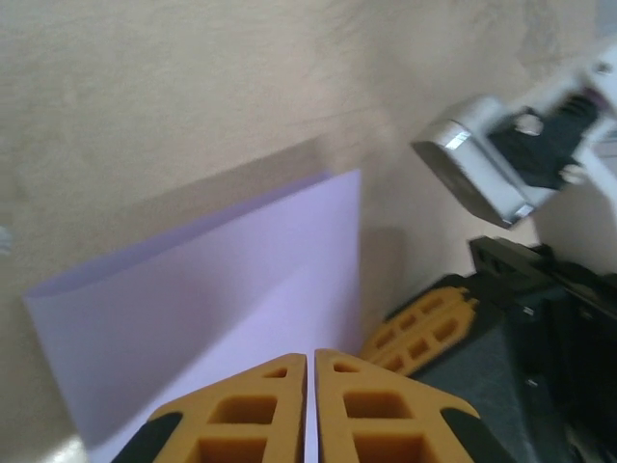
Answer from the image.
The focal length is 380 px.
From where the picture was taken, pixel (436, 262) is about 19.9 cm away.
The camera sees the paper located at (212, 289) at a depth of 10.8 cm.
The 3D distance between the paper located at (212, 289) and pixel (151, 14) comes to 7.2 cm.
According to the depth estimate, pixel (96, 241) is 8.6 cm from the camera.
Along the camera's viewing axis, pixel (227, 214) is 10.9 cm out.
